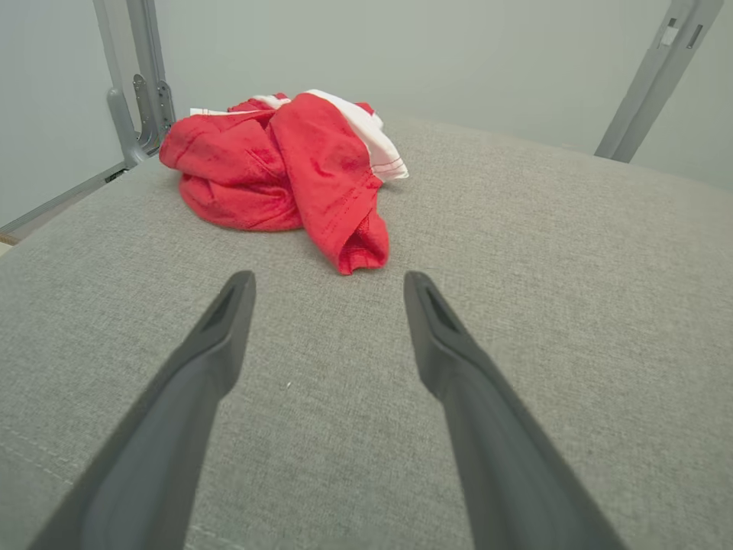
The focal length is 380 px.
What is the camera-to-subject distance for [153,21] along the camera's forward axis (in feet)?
2.484

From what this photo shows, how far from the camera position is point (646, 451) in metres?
0.187

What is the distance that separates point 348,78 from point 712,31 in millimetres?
603

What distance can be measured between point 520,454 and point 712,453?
19.4 cm

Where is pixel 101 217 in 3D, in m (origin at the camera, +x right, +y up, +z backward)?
(-0.196, 0.043, -0.249)

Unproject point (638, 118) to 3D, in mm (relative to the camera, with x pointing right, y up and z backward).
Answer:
(488, 283, -706)

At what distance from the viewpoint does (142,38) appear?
759mm

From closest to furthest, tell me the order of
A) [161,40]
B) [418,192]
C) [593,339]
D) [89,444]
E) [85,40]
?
[89,444] → [593,339] → [418,192] → [85,40] → [161,40]

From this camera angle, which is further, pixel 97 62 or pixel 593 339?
pixel 97 62

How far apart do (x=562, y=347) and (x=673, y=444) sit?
0.204ft

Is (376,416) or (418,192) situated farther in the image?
(418,192)

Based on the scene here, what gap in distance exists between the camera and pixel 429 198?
30.7 centimetres

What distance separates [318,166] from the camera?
0.253 m

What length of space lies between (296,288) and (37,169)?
0.756 m

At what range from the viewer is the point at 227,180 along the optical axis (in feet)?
0.794

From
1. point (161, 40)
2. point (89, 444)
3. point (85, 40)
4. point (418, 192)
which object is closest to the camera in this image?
point (89, 444)

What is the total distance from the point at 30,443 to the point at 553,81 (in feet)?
2.761

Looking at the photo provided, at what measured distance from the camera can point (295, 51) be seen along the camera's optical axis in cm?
74.4

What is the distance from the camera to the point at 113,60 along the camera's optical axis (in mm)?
716

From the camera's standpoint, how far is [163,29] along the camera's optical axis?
765 millimetres

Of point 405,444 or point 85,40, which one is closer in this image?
point 405,444

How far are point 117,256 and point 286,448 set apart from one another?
164mm

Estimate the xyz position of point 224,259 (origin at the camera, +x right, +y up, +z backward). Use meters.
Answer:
(-0.091, 0.010, -0.229)
